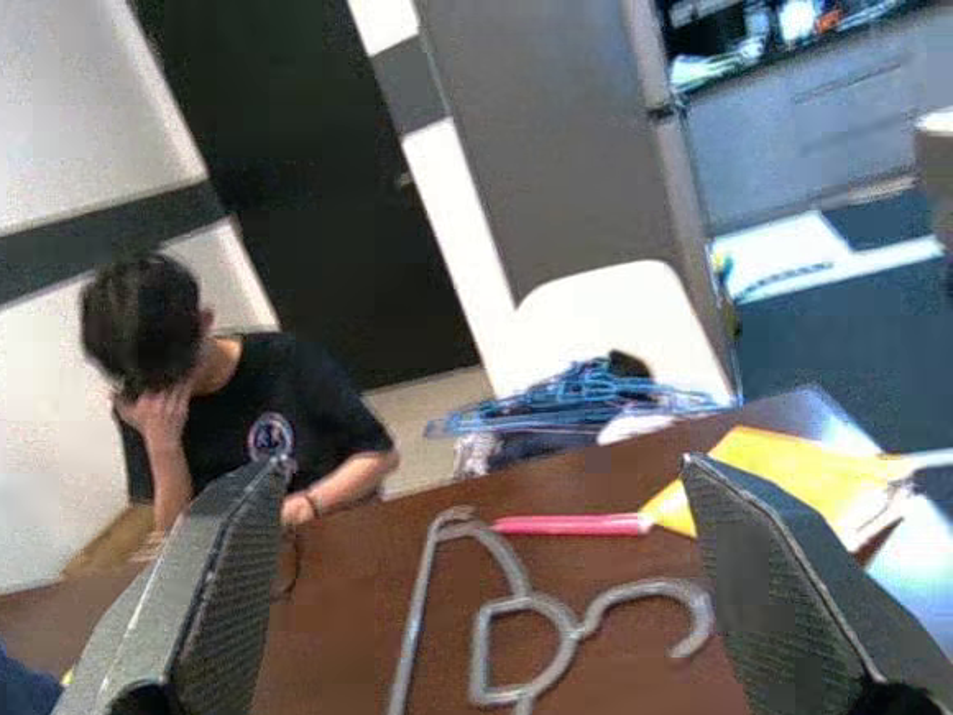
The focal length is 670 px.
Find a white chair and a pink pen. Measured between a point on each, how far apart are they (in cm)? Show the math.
White chair: pixel (607, 327), depth ≈ 95.7 cm
Pink pen: pixel (566, 526), depth ≈ 52.7 cm
Offset across the image ≈ 24.7 cm
Depth offset = 95.7 − 52.7 = 43.0 cm
Distance = √(offset across the image² + depth offset²) = √(24.7² + 43.0²) = 49.6 cm
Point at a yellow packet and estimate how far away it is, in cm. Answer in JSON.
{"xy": [787, 470], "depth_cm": 48.2}
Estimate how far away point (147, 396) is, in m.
0.986
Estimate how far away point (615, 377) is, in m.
0.913
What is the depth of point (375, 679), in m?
0.461
